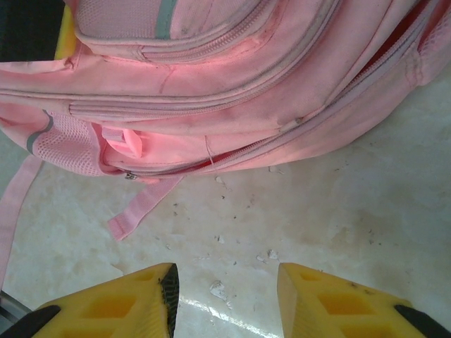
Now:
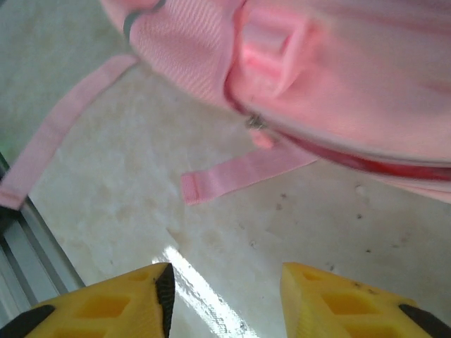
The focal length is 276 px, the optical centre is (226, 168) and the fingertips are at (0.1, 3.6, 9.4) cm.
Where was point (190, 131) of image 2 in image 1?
[103, 187]
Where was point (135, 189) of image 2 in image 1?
[80, 245]
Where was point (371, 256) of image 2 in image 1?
[237, 220]
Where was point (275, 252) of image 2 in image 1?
[182, 245]
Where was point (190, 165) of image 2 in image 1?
[111, 211]
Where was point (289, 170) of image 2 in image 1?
[173, 187]
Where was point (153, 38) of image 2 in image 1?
[49, 147]
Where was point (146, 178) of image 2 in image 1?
[85, 234]
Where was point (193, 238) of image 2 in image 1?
[130, 261]
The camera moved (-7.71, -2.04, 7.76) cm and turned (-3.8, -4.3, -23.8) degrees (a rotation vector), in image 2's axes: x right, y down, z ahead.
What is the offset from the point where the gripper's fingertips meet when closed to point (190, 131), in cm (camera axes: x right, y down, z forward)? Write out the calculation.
Same point in image 1: (103, 187)
Lens distortion: small
Corrected for the turn = (103, 187) rotated by (3.8, 4.3, 23.8) degrees = (133, 123)
Parallax in x = 133 − 190 = -57 px
Pixels from centre = 133 − 226 = -93 px
Depth = (focal length × move right − pixels from centre × move ahead) ÷ parallax = (276 × (-7.71) − (-93) × 7.76) ÷ (-57) = (-2127.96 − (-721.68)) ÷ (-57) = -1406.28 ÷ (-57) = 24.7 cm
Right of the camera = (x − centre x) × depth ÷ focal length = (190 − 226) × 24.7 ÷ 276 = -3.2 cm
Down from the camera = (y − centre y) × depth ÷ focal length = (131 − 168) × 24.7 ÷ 276 = -3.3 cm
From the fingertips = (right, down, depth) − fingertips = (-3.2, -3.3, 24.7) − (0.1, 3.6, 9.4) = (-3.3, -6.9, 15.3) cm
Is that point where the fingertips would close? no
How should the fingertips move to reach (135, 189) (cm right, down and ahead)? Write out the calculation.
Same point in image 1: (80, 245)
Lens distortion: small
Corrected for the turn = (80, 245) rotated by (3.8, 4.3, 23.8) degrees = (92, 166)
Parallax in x = 92 − 135 = -43 px
Pixels from centre = 92 − 226 = -134 px
Depth = (focal length × move right − pixels from centre × move ahead) ÷ parallax = (276 × (-7.71) − (-134) × 7.76) ÷ (-43) = (-2127.96 − (-1039.84)) ÷ (-43) = -1088.12 ÷ (-43) = 25.3 cm
Right of the camera = (x − centre x) × depth ÷ focal length = (135 − 226) × 25.3 ÷ 276 = -8.3 cm
Down from the camera = (y − centre y) × depth ÷ focal length = (189 − 168) × 25.3 ÷ 276 = 1.9 cm
From the fingertips = (right, down, depth) − fingertips = (-8.3, 1.9, 25.3) − (0.1, 3.6, 9.4) = (-8.4, -1.7, 15.9) cm
Is that point where the fingertips would close? no
